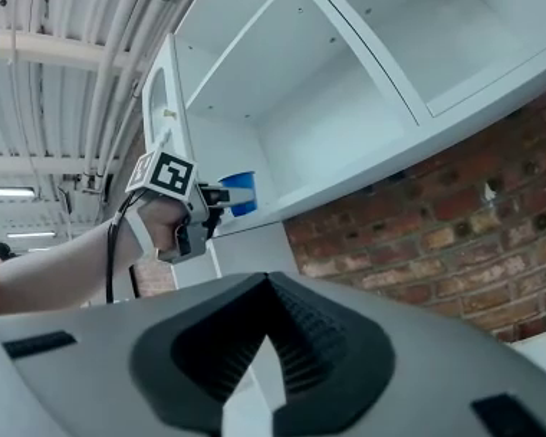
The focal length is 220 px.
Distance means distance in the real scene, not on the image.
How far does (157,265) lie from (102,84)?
56.86 inches

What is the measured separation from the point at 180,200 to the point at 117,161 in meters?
2.823

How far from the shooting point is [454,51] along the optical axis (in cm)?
26.5

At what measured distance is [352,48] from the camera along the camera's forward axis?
19.5cm

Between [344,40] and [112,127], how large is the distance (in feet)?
6.752

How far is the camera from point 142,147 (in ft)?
5.453

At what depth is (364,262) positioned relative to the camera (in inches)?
22.16

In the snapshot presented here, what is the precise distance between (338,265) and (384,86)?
1.669 ft

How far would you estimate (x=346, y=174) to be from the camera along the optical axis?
238 mm

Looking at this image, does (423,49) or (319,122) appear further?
(319,122)

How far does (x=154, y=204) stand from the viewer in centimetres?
27.6

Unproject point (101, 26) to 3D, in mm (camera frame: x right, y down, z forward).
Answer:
(-1303, -1328, 932)

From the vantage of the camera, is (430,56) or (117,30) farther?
(117,30)

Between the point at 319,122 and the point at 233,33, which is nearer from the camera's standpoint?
the point at 319,122

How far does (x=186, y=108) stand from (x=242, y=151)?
0.190 m

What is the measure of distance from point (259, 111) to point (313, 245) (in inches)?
16.94

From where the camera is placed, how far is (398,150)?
0.193m

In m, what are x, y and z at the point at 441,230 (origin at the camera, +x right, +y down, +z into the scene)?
(0.374, 0.044, 0.425)

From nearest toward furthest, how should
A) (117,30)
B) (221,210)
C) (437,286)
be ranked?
(221,210)
(437,286)
(117,30)

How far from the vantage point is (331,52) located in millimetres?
407

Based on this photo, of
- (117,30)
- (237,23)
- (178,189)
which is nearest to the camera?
(178,189)

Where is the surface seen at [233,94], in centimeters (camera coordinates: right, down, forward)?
(-9.8, -30.0, 46.6)

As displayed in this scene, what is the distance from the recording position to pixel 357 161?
226 millimetres
